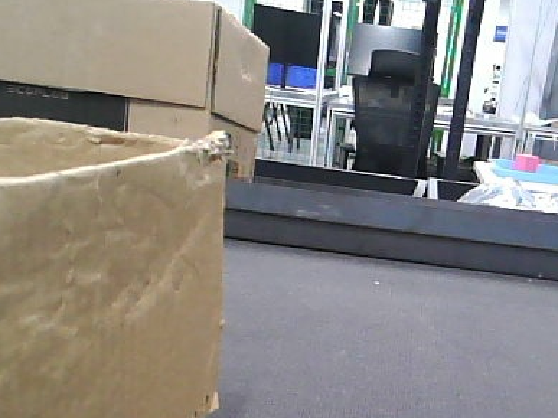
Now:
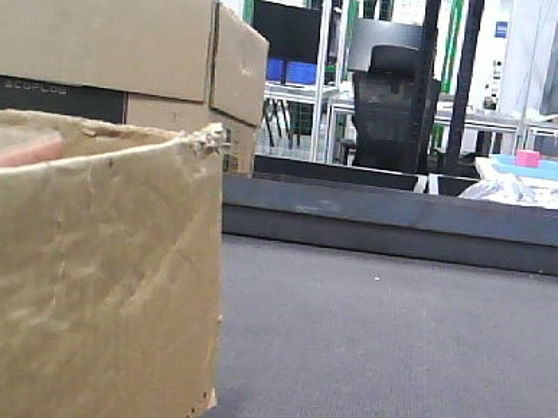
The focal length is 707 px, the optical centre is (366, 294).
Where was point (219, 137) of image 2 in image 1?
[223, 145]
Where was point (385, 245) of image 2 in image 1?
[385, 249]
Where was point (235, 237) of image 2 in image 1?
[237, 241]
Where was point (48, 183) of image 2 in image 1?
[58, 192]
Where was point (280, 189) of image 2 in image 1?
[280, 194]
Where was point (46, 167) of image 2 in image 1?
[57, 177]
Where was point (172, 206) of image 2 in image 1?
[176, 213]
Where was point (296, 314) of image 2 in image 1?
[296, 318]
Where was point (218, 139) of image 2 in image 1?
[221, 146]
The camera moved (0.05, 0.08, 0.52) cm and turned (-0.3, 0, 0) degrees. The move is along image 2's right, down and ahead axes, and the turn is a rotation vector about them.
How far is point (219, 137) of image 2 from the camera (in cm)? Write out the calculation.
Same point in image 1: (223, 145)
Lens distortion: small
Without the rotation = (223, 145) rotated by (0.3, 0, 0) degrees = (223, 141)
Parallax in x = 223 - 219 = 4 px, too small to triangulate
Estimated depth: about 34.6 cm
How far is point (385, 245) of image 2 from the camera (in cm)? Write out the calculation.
Same point in image 1: (385, 249)
Lens distortion: small
Without the rotation = (385, 249) rotated by (0.3, 0, 0) degrees = (385, 245)
Parallax in x = 385 - 385 = 0 px, too small to triangulate
Estimated depth: about 97.3 cm
